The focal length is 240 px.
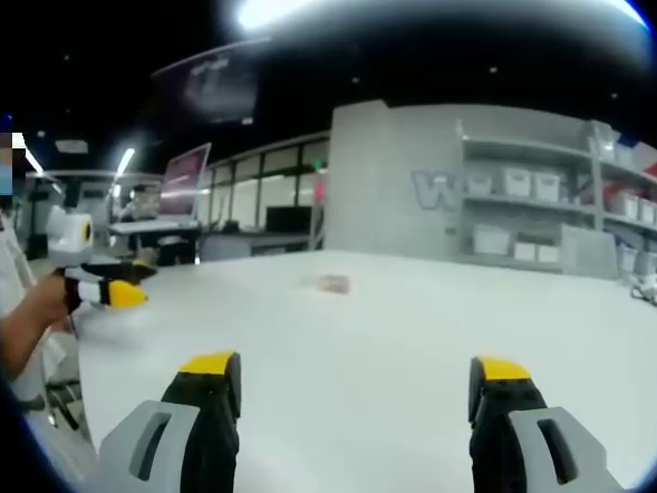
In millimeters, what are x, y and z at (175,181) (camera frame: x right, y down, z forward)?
(-558, -235, 705)

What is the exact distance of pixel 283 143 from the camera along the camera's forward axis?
3.97 metres

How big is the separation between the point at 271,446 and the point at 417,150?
3.15 metres

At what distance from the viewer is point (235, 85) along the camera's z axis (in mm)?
579

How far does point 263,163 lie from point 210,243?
2402mm

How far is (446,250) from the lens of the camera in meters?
2.60

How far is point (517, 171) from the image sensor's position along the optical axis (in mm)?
1592

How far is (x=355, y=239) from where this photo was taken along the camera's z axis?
3.06 meters

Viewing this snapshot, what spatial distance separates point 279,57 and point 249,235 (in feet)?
7.11

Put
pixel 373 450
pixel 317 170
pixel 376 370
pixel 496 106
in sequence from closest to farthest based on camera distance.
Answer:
pixel 373 450 < pixel 376 370 < pixel 496 106 < pixel 317 170

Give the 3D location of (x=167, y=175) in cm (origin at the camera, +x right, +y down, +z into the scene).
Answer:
(-65.0, -28.3, 75.9)

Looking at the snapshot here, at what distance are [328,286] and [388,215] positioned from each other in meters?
2.59

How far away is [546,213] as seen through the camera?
1884 millimetres

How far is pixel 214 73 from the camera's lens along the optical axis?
575mm

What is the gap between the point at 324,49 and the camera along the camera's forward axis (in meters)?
1.95

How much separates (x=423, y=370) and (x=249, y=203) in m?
4.75

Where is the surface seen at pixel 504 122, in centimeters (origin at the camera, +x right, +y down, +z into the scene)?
(219.1, -161.8, 207.3)

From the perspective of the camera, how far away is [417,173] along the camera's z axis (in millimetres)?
2730

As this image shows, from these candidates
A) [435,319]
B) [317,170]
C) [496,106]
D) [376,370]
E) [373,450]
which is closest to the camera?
[373,450]

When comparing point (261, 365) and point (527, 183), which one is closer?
point (261, 365)

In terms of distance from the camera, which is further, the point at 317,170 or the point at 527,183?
the point at 317,170

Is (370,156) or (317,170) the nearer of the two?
(370,156)

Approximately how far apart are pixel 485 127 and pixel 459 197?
132.7 centimetres
